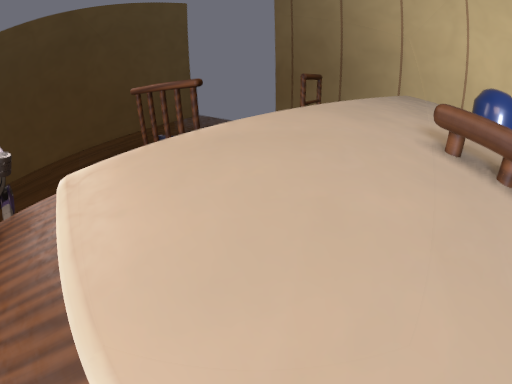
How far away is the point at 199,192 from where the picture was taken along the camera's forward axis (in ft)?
0.498

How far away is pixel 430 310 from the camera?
0.064 m

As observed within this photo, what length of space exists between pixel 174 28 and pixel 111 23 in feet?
4.961

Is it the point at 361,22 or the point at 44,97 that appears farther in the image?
the point at 44,97

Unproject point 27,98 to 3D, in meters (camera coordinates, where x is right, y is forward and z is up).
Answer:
(-4.282, 2.412, 1.752)

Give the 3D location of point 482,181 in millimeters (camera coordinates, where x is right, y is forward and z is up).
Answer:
(248, 159, 12)

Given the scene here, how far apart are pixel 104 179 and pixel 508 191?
42.5cm

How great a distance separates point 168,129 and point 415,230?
104.8 cm

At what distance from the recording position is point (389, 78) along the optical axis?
73.64 inches

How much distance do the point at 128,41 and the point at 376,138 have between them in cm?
528.9

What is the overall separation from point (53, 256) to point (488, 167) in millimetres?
841

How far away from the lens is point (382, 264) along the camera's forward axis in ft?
0.297

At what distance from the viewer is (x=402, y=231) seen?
0.109 m

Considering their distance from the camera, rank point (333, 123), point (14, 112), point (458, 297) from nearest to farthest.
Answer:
point (458, 297), point (333, 123), point (14, 112)

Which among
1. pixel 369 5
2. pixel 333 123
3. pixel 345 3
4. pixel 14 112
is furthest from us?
pixel 14 112

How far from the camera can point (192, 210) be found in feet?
0.437

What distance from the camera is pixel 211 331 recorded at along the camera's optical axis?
0.223ft

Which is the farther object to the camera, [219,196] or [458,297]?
[219,196]

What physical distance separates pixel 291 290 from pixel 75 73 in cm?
513.9

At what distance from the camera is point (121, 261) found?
9.5cm

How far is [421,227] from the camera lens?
110 millimetres

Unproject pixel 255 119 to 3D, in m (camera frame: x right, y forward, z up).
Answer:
(-0.001, 0.347, 0.115)

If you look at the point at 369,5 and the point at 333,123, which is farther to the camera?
the point at 369,5
